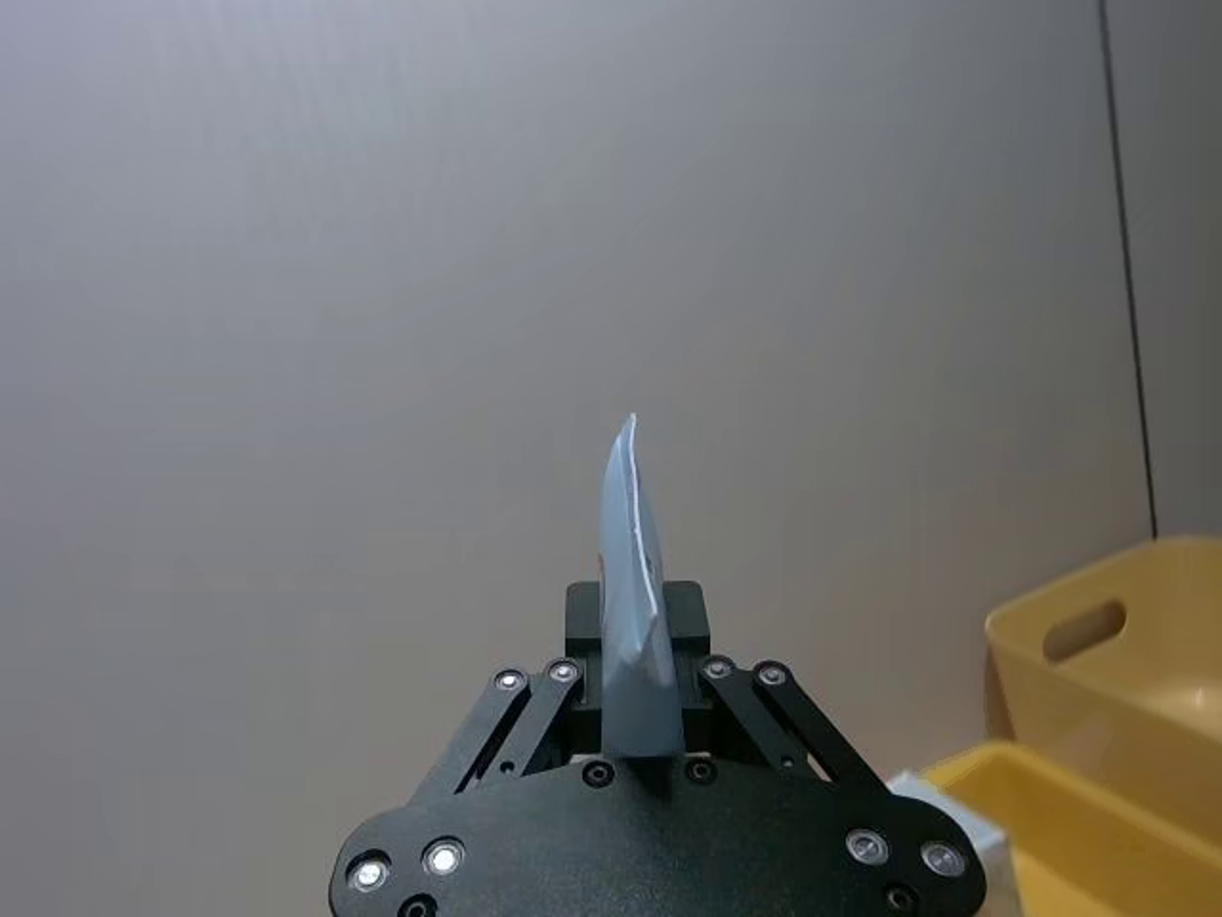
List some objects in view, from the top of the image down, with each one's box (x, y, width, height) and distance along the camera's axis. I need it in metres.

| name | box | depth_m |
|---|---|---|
| yellow plastic bin | [987, 539, 235, 307] | 0.536 |
| yellow plastic bin | [926, 743, 296, 174] | 0.404 |

